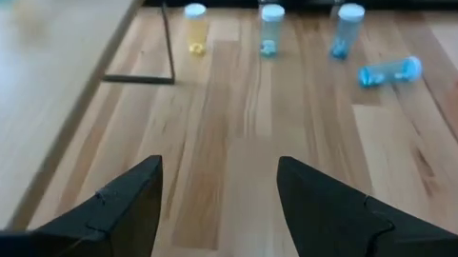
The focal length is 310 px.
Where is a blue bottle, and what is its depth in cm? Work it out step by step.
Pixel: (351, 11)
Opposite edges: (338, 58), (353, 4)
Span in pixels = sqrt((353 - 338)^2 + (58 - 4)^2) = 56 px
True span ≈ 6.6 cm
Distance from the camera = focal length * true span / span in pixels = 310 * 6.6 / 56 = 36.5 cm
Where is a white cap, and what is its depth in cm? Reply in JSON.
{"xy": [194, 10], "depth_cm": 37.9}
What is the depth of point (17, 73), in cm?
17.9
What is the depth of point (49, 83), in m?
0.171
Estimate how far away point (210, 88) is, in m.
0.370
